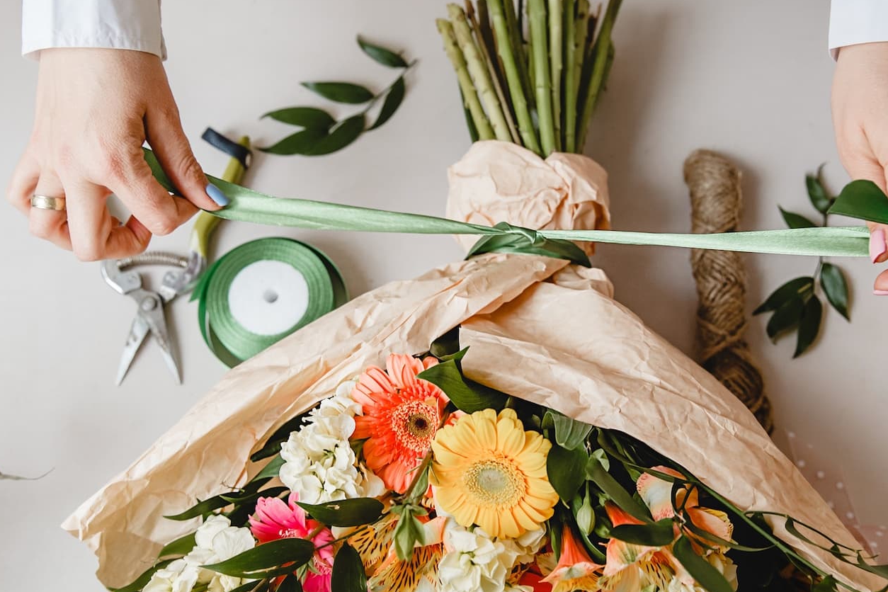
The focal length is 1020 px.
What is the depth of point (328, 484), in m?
0.409
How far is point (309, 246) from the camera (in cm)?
60.7
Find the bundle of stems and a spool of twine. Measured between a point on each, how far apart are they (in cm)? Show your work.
Bundle of stems: at (532, 61), depth ≈ 59.8 cm
Spool of twine: at (721, 280), depth ≈ 58.7 cm
Gap in the image plane ≈ 16.8 cm
Depth gap = 59.8 - 58.7 = 1.1 cm
Total distance = √(gap in the image plane² + depth gap²) = √(16.8² + 1.1²) = 16.8 cm
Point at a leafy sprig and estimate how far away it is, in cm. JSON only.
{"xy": [825, 273], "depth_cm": 60.6}
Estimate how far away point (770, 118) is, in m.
0.638
